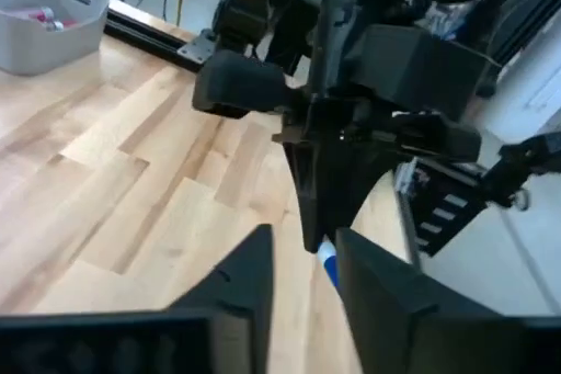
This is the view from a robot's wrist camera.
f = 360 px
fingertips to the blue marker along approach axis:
94 millimeters
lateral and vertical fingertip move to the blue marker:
20 millimeters right, 61 millimeters down
